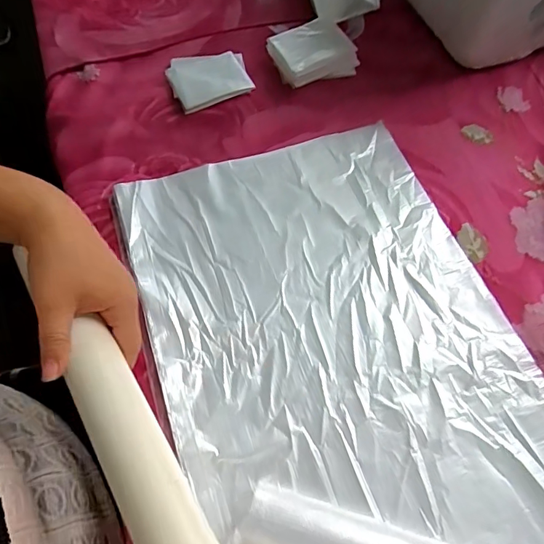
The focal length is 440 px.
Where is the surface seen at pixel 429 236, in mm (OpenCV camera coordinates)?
(149, -33, 415)

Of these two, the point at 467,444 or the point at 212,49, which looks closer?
the point at 467,444

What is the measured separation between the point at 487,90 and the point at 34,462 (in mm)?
586

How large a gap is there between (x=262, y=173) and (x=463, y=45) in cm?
28.4

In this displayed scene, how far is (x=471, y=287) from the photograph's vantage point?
394mm

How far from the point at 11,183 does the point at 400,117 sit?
0.392 meters

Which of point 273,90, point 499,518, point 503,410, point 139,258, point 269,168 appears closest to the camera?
point 499,518

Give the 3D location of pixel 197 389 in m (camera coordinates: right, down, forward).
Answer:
(-0.059, 0.093, 0.346)

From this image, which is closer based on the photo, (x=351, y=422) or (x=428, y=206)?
(x=351, y=422)

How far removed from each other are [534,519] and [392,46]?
50.0cm

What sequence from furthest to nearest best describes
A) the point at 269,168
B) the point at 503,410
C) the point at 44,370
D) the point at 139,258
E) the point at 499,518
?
the point at 269,168 → the point at 139,258 → the point at 503,410 → the point at 499,518 → the point at 44,370

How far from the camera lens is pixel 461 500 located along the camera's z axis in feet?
1.037

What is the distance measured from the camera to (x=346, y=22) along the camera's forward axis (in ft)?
1.777

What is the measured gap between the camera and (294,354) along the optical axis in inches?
14.27

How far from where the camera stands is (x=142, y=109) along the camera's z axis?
1.588ft

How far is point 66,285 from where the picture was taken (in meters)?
0.282

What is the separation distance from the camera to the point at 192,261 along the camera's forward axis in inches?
15.73

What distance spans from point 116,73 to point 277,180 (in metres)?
0.241

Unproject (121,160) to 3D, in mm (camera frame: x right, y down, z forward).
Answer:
(-155, -115, 451)

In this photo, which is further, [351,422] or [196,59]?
[196,59]

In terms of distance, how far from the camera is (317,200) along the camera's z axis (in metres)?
0.431

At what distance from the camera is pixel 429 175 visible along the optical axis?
45.3 centimetres

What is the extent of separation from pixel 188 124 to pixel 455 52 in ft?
1.053
